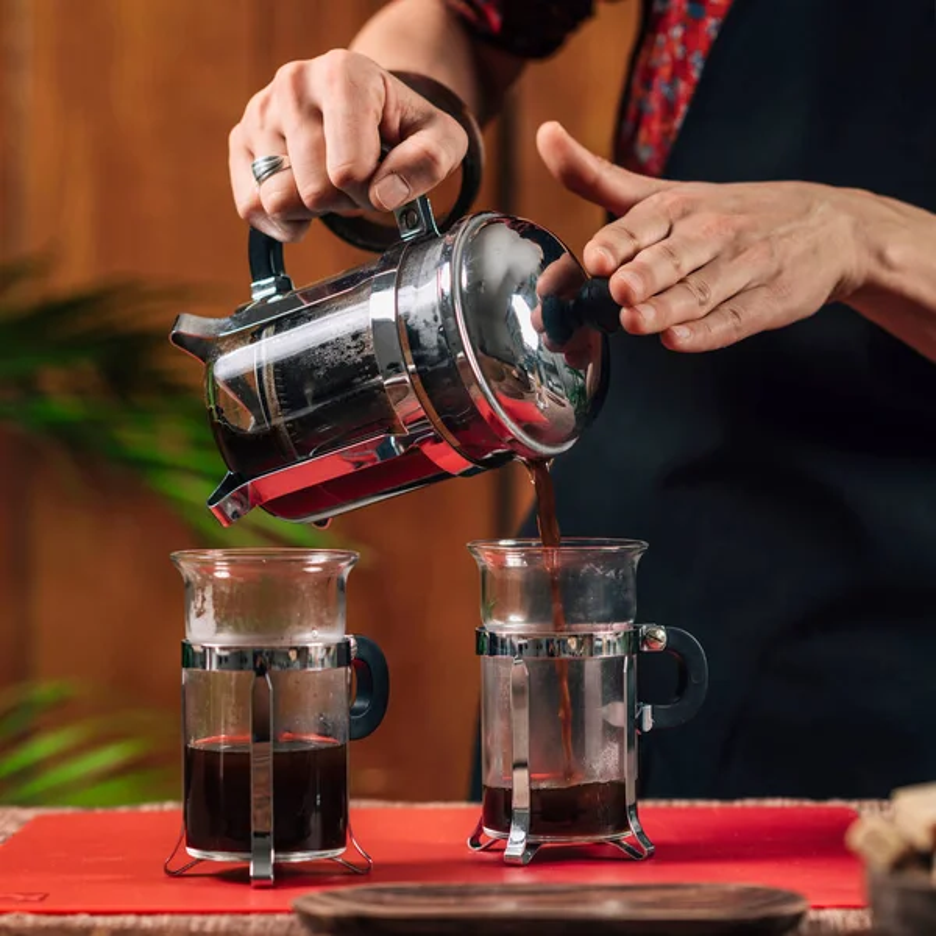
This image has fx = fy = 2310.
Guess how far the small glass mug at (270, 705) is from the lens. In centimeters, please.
87.1 centimeters
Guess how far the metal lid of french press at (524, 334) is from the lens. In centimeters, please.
89.0 centimeters
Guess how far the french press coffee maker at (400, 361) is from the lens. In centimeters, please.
88.8 centimeters
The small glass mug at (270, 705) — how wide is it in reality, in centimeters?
7.8 centimeters
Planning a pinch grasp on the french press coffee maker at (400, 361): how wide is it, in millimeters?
109 millimeters
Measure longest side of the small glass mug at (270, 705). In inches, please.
5.0 inches
